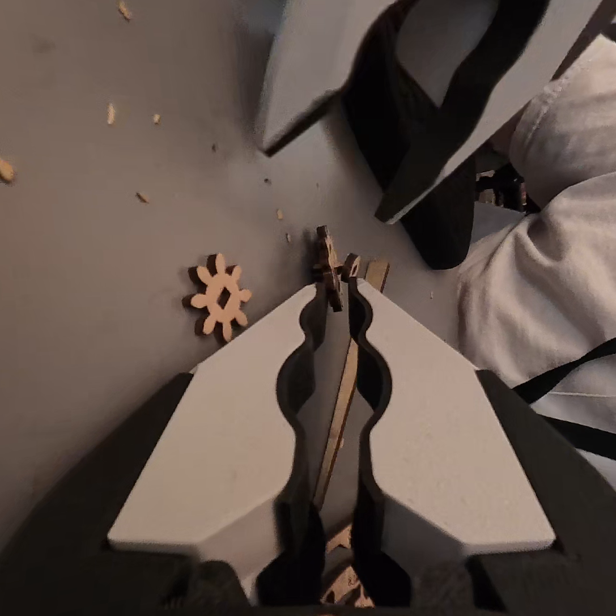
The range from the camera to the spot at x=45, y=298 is 8.2 cm.
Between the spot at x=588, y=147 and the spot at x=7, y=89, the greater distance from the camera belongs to the spot at x=588, y=147.
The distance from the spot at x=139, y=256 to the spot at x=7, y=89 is 3.4 cm.
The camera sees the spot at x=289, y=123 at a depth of 11.8 cm.
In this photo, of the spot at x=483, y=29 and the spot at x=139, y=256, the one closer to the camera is the spot at x=139, y=256.
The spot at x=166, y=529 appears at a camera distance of 6.7 cm.
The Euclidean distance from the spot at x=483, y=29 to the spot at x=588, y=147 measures 25.5 cm.
